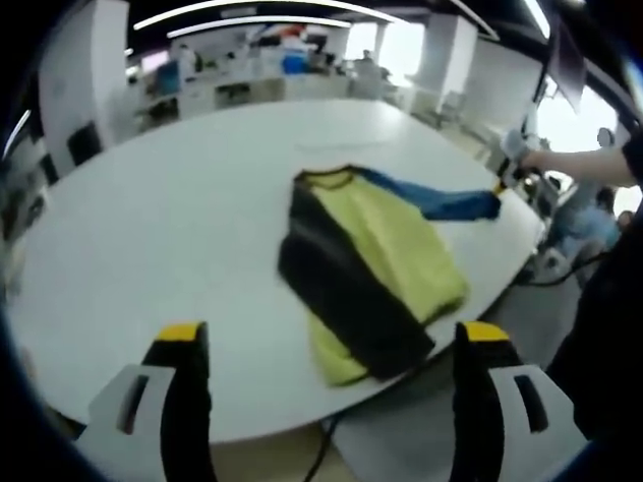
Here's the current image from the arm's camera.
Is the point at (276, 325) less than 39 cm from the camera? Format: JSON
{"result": true}
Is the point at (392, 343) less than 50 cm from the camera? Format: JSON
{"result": true}
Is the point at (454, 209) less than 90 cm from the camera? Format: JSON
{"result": true}
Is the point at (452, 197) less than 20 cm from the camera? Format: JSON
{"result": false}
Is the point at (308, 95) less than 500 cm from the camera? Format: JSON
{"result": true}
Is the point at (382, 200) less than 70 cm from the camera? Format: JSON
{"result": true}
